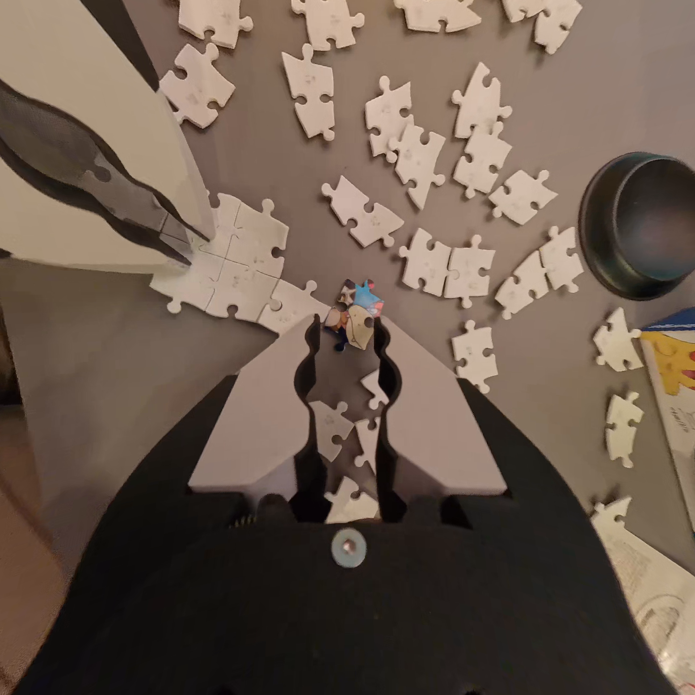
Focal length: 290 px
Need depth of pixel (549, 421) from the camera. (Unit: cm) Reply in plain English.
Seen from the camera, pixel (549, 421) lies at a depth of 17.9 centimeters.
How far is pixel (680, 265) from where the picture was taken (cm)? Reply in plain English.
The range from the camera to pixel (680, 265) is 17.5 centimeters.
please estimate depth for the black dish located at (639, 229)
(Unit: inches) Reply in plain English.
The z-distance from the camera to the black dish located at (639, 229) is 6.7 inches.
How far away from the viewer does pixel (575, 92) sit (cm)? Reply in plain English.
In camera coordinates, pixel (575, 92) has a depth of 17.5 centimeters.
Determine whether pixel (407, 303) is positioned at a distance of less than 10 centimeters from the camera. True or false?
False.
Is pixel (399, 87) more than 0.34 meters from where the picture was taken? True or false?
False.
